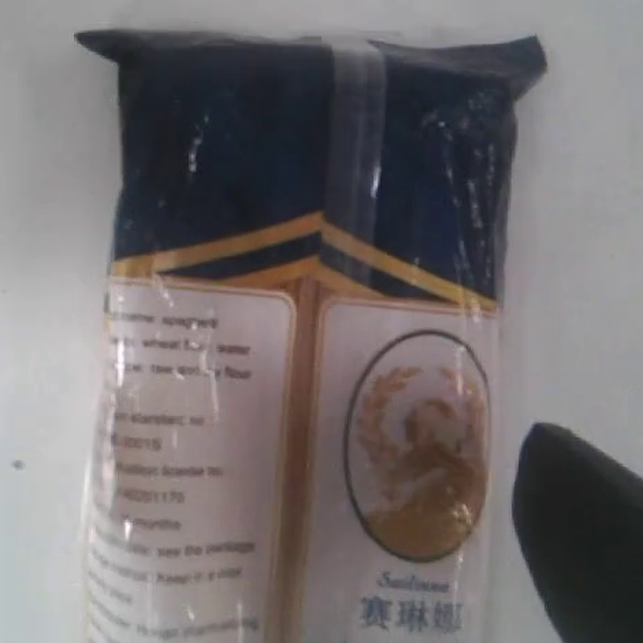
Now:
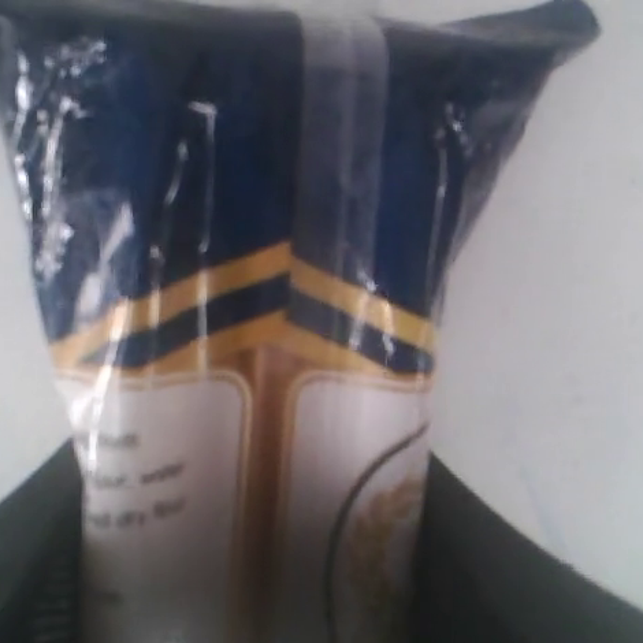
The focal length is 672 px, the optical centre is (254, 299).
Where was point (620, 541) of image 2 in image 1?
out of view
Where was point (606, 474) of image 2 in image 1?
out of view
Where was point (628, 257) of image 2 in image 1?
out of view
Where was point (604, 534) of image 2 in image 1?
out of view
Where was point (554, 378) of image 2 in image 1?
out of view
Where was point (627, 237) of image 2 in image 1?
out of view
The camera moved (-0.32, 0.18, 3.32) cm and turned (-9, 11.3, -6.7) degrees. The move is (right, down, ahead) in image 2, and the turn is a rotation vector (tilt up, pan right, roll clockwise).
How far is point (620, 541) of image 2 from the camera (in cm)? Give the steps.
Same point in image 1: out of view, so can't triangulate
Estimated depth ≈ 15.2 cm
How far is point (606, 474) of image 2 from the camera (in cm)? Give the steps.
Same point in image 1: out of view, so can't triangulate
Estimated depth ≈ 14.9 cm
